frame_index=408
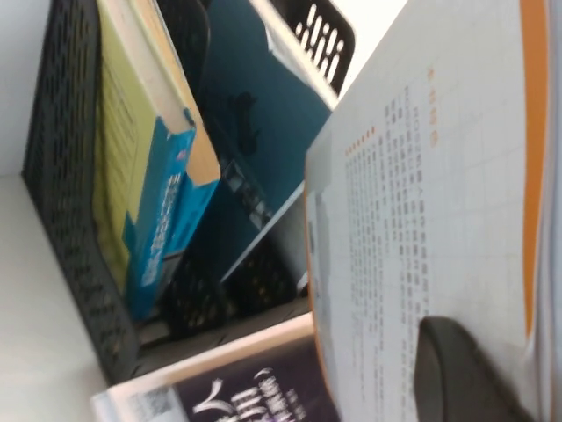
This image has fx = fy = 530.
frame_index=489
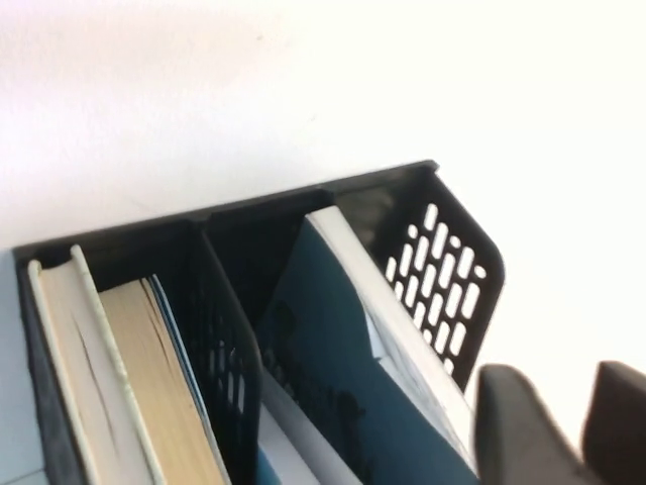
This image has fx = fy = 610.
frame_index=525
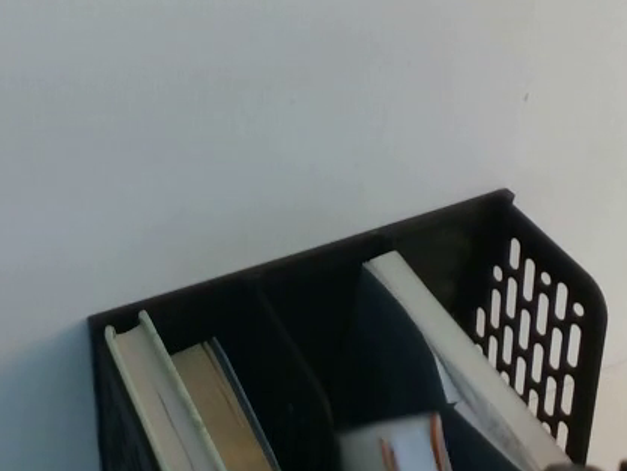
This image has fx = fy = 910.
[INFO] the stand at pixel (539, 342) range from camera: 20.4 in
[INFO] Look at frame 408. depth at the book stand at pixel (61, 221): 19.4 in
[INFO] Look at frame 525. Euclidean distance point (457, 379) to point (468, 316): 5.5 in
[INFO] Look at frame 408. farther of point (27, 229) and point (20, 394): Point (27, 229)
